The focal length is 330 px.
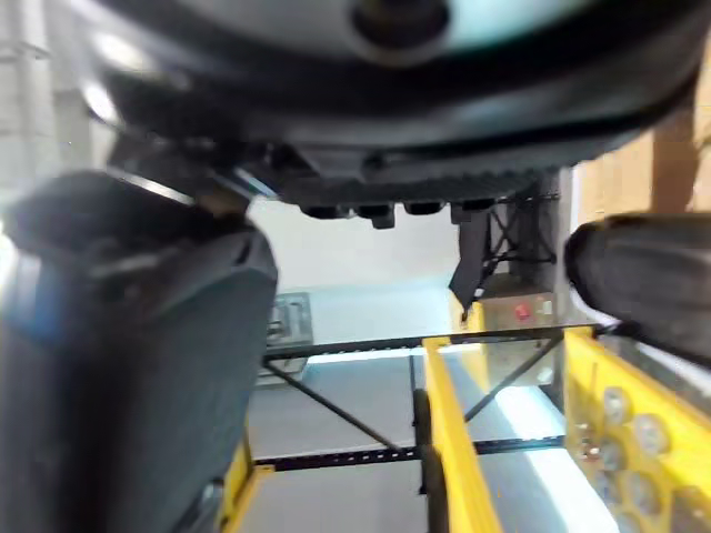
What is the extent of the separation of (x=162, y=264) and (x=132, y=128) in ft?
0.08

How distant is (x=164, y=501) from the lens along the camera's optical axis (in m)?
0.06

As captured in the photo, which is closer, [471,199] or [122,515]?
[122,515]

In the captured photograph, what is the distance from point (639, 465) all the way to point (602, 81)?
3.904 ft

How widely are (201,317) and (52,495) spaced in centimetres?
3.1

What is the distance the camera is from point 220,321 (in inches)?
2.70

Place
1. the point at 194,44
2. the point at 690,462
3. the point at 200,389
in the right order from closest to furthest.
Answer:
the point at 194,44
the point at 200,389
the point at 690,462

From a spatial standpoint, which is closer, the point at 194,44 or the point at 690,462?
the point at 194,44

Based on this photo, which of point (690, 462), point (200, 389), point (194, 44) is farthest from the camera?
point (690, 462)

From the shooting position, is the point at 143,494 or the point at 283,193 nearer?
the point at 143,494

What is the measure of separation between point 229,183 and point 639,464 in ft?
3.96

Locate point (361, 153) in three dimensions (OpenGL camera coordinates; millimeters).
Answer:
(0, 22, -61)

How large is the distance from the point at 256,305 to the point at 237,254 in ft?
0.05

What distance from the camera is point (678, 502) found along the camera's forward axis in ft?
2.38

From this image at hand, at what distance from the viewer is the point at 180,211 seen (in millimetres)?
63

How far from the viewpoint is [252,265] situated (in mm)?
76

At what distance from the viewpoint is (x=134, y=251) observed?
0.177 feet

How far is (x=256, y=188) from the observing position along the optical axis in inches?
2.84

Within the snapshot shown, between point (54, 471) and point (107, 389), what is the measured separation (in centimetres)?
1.1

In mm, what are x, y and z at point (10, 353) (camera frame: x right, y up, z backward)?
(-52, -12, -48)

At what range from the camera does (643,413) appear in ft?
2.78

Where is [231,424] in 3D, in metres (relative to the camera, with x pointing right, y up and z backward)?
(-0.034, -0.040, -0.088)

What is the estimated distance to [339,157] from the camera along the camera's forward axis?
6.2cm
